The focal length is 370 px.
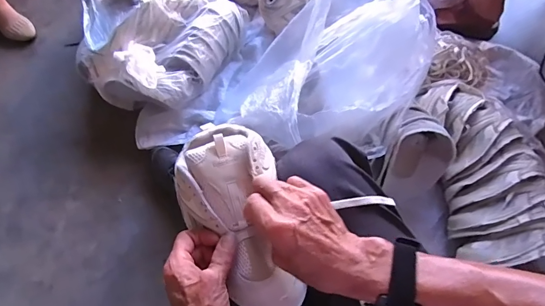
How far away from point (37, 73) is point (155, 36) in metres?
0.406

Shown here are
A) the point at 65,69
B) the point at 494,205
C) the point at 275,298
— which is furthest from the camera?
the point at 65,69

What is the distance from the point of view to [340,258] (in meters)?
0.354

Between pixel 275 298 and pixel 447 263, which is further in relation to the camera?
pixel 275 298

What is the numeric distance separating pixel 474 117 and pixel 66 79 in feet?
3.608

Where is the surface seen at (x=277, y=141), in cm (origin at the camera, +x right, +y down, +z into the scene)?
(0.6, -2.8, 89.3)

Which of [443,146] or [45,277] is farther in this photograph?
[443,146]

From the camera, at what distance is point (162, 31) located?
103.7 centimetres

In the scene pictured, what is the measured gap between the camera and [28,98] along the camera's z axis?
1002 mm

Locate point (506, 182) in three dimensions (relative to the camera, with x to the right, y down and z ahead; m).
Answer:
(0.508, 0.065, 0.910)

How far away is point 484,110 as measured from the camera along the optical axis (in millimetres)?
978

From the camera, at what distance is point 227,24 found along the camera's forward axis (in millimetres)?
1040

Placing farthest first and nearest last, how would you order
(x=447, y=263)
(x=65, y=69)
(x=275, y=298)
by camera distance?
(x=65, y=69) > (x=275, y=298) > (x=447, y=263)

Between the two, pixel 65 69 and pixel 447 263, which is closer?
pixel 447 263

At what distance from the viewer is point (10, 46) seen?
110.0 centimetres

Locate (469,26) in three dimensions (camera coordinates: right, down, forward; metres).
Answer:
(0.584, -0.384, 1.222)

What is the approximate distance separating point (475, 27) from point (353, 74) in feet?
1.824

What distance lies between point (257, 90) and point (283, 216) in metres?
0.640

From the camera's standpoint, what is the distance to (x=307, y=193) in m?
0.377

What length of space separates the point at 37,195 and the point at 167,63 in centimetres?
50.0

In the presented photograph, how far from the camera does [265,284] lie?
397mm

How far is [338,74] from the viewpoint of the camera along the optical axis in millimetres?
901

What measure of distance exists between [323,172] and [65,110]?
0.850 metres
